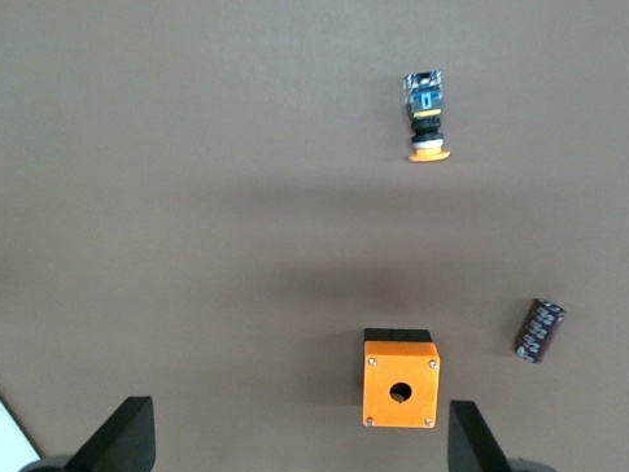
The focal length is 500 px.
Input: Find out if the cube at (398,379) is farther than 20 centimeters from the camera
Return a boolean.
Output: true
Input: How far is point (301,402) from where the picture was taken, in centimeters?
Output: Point (301,402) lies at roughly 56.9 centimeters from the camera.
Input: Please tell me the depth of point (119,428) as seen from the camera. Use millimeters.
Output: The camera is separated from point (119,428) by 132 millimeters.
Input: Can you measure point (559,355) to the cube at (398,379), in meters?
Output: The direct distance between point (559,355) and the cube at (398,379) works out to 0.192 meters.
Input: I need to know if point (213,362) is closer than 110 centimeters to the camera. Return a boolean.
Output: true
